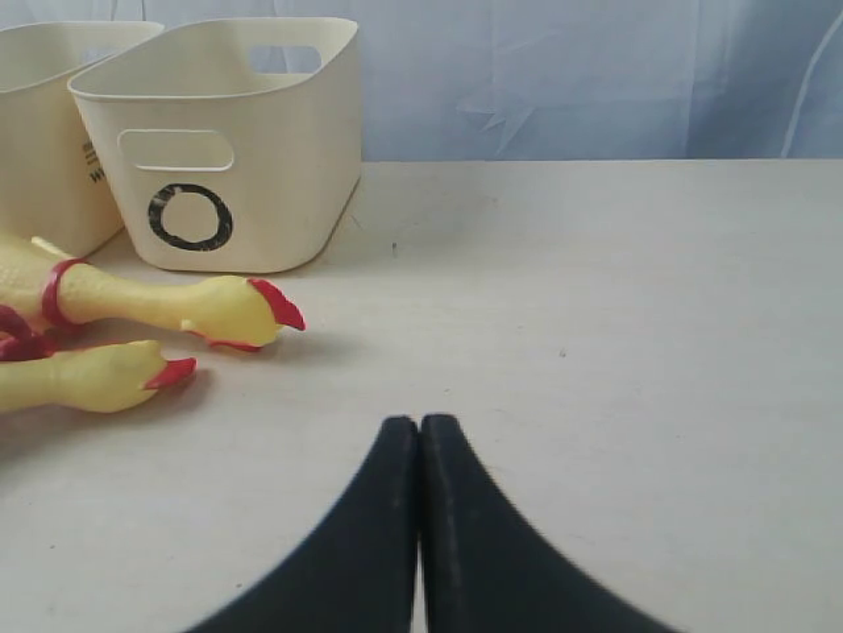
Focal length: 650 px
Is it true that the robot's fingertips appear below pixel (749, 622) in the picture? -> No.
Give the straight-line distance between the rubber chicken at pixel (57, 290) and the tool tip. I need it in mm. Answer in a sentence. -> The straight-line distance between the gripper tips and the rubber chicken at pixel (57, 290) is 373 millimeters.
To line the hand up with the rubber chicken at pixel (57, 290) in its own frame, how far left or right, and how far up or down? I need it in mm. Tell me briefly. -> Move 225 millimeters left and 73 millimeters down.
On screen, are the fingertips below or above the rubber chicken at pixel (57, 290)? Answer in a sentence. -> The fingertips appear below the rubber chicken at pixel (57, 290) in the photo.
